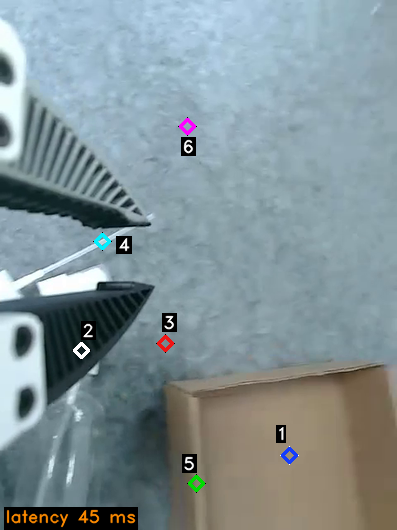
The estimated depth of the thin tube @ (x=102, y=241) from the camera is 0.246 m.
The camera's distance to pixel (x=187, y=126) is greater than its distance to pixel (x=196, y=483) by 0.095 m.
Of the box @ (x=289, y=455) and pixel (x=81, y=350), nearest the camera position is pixel (x=81, y=350).
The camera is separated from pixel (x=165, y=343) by 0.242 m.
